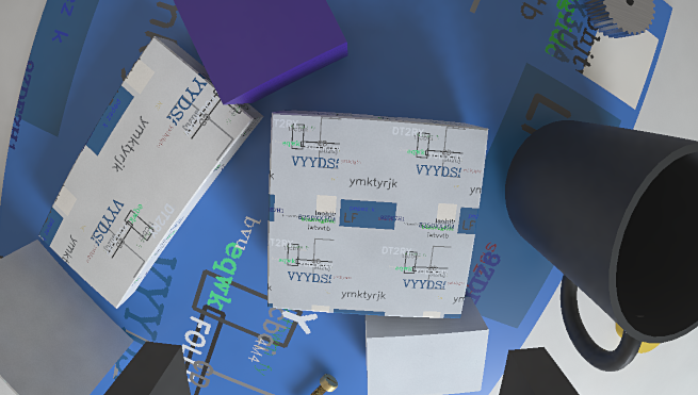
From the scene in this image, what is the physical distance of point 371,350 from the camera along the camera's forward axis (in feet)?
0.684

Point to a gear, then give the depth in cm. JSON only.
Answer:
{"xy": [619, 3], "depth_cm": 18.4}

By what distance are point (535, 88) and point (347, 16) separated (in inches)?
4.28

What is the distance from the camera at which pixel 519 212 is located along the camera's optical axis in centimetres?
21.0

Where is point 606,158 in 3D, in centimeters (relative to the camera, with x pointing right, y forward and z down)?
(9.9, 14.4, -1.5)

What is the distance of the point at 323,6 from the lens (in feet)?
0.512

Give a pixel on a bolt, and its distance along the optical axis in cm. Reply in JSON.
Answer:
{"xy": [323, 385], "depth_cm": 24.7}

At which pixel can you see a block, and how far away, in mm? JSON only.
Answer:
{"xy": [425, 355], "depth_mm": 209}

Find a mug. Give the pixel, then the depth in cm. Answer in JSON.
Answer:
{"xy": [665, 234], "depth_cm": 17.5}

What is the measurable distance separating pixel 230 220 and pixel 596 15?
0.781 ft

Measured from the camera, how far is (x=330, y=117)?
0.180 m

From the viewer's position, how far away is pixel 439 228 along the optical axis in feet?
0.628

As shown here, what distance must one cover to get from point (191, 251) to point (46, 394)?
0.119 meters

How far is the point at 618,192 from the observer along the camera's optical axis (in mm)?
126

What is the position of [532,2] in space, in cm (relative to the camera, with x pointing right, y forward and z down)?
(10.1, 20.5, -10.7)

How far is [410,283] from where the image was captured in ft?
0.648

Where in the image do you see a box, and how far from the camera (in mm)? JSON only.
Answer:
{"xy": [372, 213], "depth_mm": 190}

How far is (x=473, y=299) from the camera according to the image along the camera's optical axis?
0.244m
